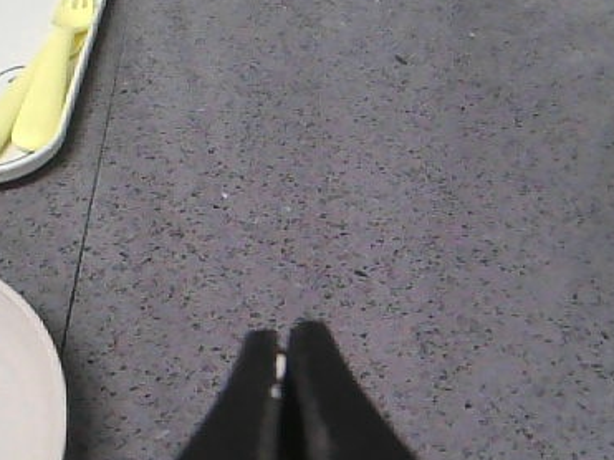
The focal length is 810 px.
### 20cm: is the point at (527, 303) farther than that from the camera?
Yes

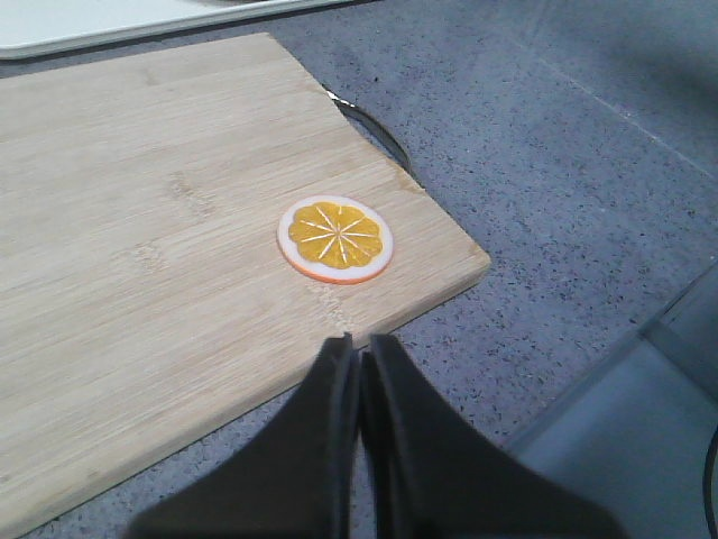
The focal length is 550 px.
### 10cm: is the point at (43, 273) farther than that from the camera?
Yes

